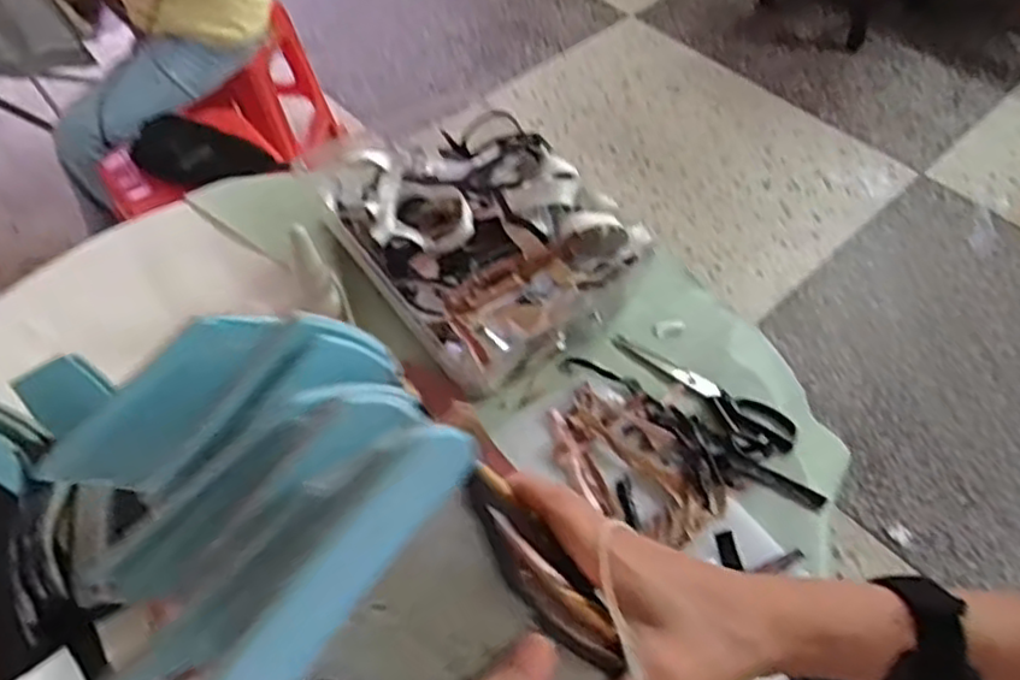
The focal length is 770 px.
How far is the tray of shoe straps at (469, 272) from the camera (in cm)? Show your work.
Edge pixels: (349, 150), (524, 372)
True span across the view ≈ 32.4 cm
Span in pixels = √((524 − 349)² + (372 − 150)²) = 283 px
Distance from the camera = focal length × true span ÷ span in pixels = 770 × 32.4 ÷ 283 = 88.2 cm
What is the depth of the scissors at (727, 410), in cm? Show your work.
Edge pixels: (613, 345), (797, 438)
True span across the view ≈ 22.5 cm
Span in pixels = √((797 − 613)² + (438 − 345)²) = 206 px
Distance from the camera = focal length × true span ÷ span in pixels = 770 × 22.5 ÷ 206 = 84.1 cm
